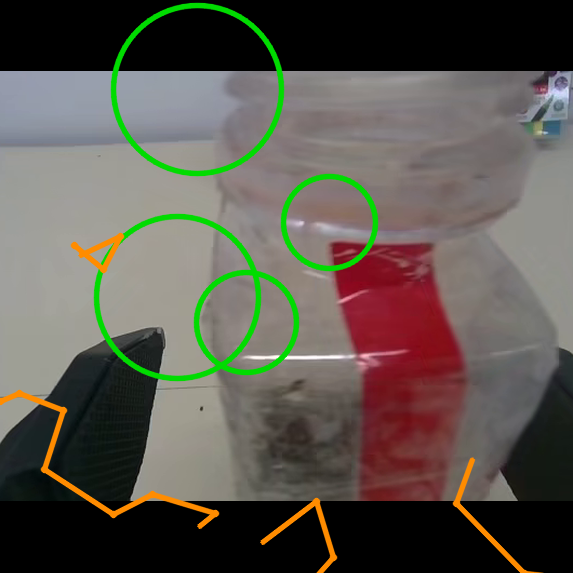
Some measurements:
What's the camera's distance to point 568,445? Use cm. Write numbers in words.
seven centimetres
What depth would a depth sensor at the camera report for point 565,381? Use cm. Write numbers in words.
seven centimetres
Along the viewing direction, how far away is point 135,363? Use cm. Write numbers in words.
eight centimetres
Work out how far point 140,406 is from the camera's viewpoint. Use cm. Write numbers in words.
eight centimetres
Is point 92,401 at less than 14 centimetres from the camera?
yes
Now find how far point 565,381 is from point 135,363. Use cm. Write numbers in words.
eight centimetres
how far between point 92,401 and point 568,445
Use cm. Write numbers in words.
eight centimetres
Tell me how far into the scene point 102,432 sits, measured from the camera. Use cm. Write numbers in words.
seven centimetres
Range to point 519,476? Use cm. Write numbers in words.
seven centimetres
